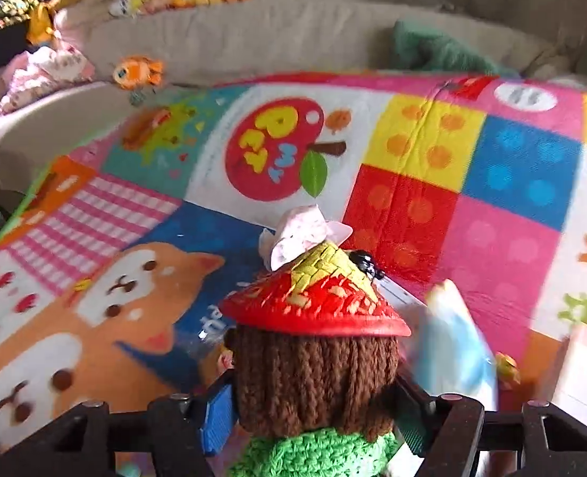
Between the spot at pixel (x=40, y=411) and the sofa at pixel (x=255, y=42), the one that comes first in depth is the spot at pixel (x=40, y=411).
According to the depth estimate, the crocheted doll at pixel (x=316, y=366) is 4.4 in from the camera.
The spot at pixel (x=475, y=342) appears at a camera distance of 7.9 in.
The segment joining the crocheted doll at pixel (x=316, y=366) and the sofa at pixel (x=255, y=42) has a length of 46.3 in.
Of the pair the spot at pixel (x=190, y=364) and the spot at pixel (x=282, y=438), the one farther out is the spot at pixel (x=190, y=364).
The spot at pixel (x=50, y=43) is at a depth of 62.8 in.
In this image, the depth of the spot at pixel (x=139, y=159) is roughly 20.6 in.
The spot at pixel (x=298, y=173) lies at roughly 16.2 in from the camera.
